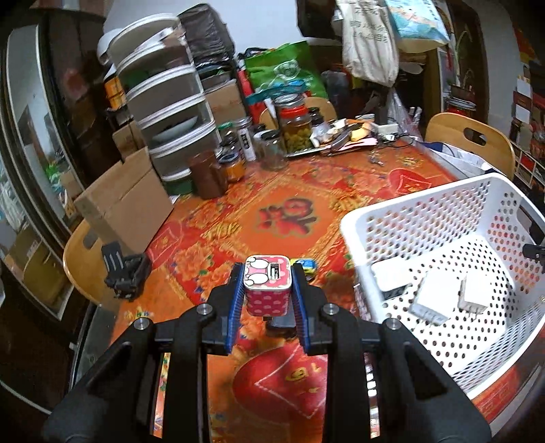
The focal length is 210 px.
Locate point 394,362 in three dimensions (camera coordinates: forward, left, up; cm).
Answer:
(4.4, -4.0, -4.6)

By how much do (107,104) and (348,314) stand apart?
137.9 centimetres

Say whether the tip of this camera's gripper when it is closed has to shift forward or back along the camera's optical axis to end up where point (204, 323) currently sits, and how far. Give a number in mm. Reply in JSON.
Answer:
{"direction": "back", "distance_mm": 62}

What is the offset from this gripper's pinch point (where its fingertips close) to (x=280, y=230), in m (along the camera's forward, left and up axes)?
(0.269, -0.027, 0.005)

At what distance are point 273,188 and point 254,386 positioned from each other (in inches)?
17.06

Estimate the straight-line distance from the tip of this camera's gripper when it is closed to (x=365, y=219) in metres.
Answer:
0.129

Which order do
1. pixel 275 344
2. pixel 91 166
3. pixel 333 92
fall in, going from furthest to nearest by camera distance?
1. pixel 333 92
2. pixel 91 166
3. pixel 275 344

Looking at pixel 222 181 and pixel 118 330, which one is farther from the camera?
pixel 222 181

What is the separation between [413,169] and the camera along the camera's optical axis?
0.435 metres

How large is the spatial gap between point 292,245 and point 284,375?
21.8 cm

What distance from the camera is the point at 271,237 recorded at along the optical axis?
39.2 cm

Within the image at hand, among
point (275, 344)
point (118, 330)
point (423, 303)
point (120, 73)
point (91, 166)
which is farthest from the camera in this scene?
point (91, 166)

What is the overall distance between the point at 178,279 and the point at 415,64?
3.818 feet

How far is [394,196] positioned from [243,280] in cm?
40.1

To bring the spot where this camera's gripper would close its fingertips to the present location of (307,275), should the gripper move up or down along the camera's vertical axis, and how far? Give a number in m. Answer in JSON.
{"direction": "down", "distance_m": 0.052}

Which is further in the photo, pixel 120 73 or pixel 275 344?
pixel 120 73

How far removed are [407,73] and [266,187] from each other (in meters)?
0.981

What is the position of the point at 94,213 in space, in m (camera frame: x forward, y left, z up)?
(0.337, 0.371, 0.003)

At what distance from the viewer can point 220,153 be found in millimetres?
600

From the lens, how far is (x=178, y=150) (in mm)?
558

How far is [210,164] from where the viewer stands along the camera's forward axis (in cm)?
51.6

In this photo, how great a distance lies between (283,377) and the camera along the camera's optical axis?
0.195m

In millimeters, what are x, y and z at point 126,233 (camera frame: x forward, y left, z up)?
(400, 320, -42)

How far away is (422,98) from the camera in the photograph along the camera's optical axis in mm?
746

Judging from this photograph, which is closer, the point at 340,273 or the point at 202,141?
the point at 340,273

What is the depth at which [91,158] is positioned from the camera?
724 mm

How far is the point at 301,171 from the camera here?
1.827ft
